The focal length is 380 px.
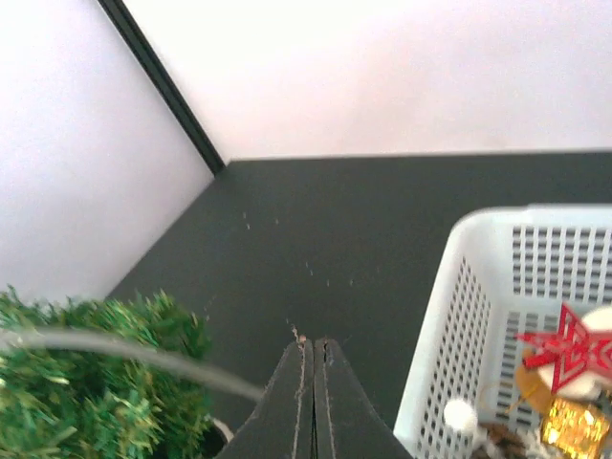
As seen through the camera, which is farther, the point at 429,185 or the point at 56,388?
the point at 429,185

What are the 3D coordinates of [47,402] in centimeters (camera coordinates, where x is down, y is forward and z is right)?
(9.2, 19.8, -13.6)

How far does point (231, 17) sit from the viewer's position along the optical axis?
0.615m

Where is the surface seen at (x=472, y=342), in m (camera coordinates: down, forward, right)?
(0.102, 0.338, 0.155)

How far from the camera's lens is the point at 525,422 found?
0.309m

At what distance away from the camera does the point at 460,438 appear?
297 mm

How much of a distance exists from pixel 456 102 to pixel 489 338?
13.52 inches

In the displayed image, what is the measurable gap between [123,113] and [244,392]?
61.5cm

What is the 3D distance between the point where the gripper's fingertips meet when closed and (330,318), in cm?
38.6

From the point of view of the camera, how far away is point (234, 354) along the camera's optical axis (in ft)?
1.613

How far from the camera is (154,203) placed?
83.4 cm

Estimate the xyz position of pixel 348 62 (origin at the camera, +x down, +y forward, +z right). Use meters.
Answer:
(-0.260, 0.576, 0.072)

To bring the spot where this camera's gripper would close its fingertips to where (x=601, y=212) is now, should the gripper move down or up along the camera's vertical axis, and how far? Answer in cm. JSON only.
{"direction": "up", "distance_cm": 4.8}

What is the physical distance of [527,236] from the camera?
0.344m

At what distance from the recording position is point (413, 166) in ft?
2.043

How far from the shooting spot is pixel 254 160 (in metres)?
0.870

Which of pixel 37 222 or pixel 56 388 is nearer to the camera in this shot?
pixel 56 388

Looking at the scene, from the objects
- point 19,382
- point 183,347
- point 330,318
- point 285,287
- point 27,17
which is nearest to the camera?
point 19,382

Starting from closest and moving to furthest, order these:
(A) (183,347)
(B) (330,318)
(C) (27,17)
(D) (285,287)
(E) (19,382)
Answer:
1. (E) (19,382)
2. (A) (183,347)
3. (B) (330,318)
4. (D) (285,287)
5. (C) (27,17)

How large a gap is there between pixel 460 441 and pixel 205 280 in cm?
44.7

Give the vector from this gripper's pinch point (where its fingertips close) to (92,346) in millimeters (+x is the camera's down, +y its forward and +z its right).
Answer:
(39, 136, -134)

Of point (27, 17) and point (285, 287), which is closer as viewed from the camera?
point (285, 287)

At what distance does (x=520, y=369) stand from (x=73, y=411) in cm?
34.4

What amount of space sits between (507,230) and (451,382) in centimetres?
14.9

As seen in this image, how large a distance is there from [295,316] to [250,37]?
18.36 inches

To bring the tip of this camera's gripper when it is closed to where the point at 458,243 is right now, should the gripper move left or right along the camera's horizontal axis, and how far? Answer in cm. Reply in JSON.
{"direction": "right", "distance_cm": 14.2}

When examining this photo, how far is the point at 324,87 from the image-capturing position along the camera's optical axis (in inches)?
24.84
